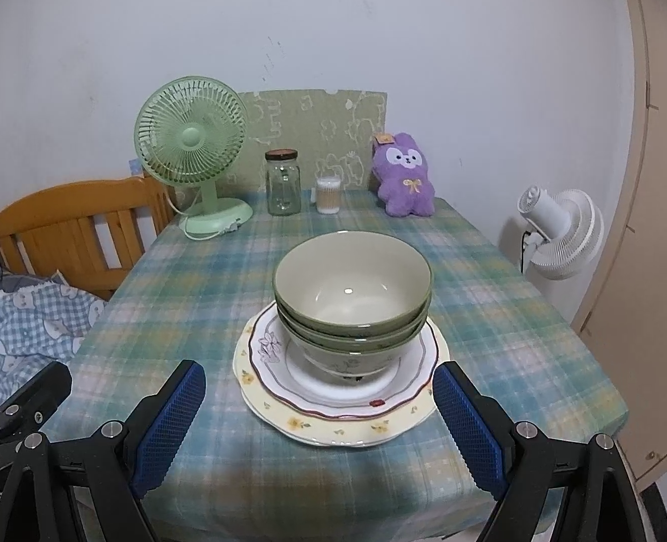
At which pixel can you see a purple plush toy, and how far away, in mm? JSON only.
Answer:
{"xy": [406, 176], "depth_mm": 664}

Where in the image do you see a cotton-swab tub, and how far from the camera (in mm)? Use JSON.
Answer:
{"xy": [328, 196], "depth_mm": 665}

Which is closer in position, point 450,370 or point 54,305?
point 450,370

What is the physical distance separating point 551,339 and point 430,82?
2.148ft

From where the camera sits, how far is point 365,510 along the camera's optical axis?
188mm

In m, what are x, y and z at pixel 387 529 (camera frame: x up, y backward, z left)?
(-0.213, -0.189, -0.048)

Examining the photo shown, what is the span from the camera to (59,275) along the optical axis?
740mm

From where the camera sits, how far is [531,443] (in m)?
0.06

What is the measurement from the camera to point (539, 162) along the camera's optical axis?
31.24 inches

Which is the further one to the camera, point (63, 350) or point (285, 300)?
point (63, 350)

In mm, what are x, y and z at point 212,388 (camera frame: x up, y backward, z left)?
(-120, -287, 123)

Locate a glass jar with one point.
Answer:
(283, 183)

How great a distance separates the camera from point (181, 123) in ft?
1.46

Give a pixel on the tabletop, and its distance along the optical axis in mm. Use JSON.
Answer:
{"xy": [200, 287], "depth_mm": 439}

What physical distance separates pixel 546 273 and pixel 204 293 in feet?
2.82

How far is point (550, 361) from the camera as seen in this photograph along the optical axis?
12.30 inches

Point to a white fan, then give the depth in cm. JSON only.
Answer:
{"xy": [565, 234], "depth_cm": 68.3}

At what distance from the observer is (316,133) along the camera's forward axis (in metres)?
0.71

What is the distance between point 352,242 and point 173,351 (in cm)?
24.3

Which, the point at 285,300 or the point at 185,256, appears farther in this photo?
the point at 185,256

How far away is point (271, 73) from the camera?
0.62m

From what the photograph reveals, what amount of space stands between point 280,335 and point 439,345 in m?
0.16

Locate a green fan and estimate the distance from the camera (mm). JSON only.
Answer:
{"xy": [192, 156], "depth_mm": 483}
